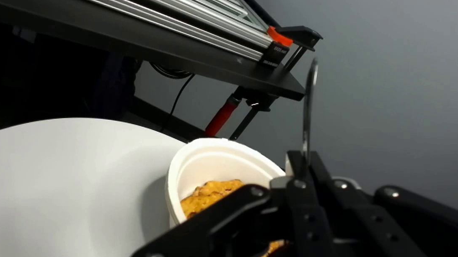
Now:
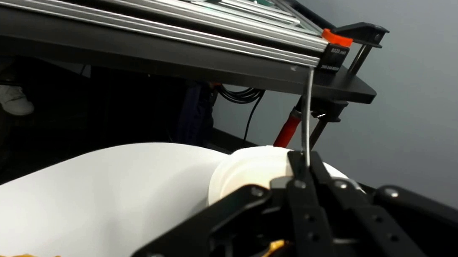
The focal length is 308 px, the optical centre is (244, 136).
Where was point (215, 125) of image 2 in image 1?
[136, 94]
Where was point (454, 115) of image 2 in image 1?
[356, 112]
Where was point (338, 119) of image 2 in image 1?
[268, 109]
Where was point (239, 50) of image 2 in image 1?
[190, 34]
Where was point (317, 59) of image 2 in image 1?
[260, 54]
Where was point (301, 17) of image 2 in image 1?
[248, 8]
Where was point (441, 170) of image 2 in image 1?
[340, 158]
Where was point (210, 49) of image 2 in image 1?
[160, 29]
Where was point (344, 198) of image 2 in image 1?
on the gripper
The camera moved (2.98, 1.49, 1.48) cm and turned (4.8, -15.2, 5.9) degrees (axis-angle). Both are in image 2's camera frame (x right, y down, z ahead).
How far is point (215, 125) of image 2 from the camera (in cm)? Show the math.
In image 1: (136, 94)
Lens distortion: small
With the camera's turn undone = (136, 94) rotated by (-4.8, 15.2, -5.9) degrees = (220, 128)
Parallax in x = 220 - 215 = 5 px, too small to triangulate
Estimated depth ≈ 167.7 cm
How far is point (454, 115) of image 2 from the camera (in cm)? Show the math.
In image 1: (356, 112)
Lens distortion: small
With the camera's turn undone = (356, 112) rotated by (-4.8, 15.2, -5.9) degrees = (458, 119)
Parallax in x = 458 - 454 = 4 px, too small to triangulate
Estimated depth ≈ 140.4 cm
